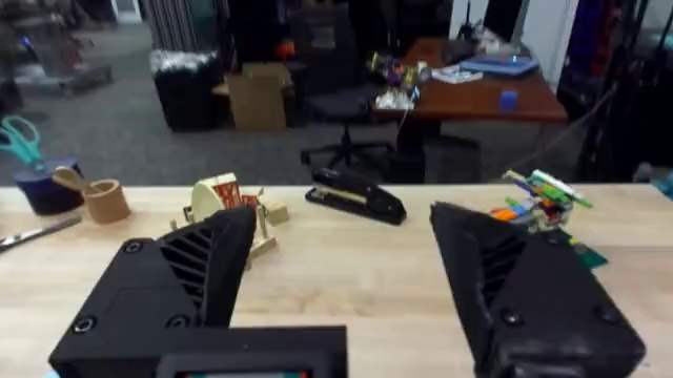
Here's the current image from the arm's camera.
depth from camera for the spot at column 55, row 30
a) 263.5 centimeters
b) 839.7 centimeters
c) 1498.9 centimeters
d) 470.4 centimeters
d) 470.4 centimeters
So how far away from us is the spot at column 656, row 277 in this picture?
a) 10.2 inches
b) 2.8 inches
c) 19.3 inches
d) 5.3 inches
c) 19.3 inches
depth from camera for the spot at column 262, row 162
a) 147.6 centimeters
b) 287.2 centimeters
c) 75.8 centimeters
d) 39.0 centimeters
b) 287.2 centimeters
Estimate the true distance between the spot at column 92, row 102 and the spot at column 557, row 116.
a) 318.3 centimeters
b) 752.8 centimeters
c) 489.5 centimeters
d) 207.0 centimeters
c) 489.5 centimeters
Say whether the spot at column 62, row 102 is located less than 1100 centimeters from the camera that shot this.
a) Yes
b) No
a) Yes
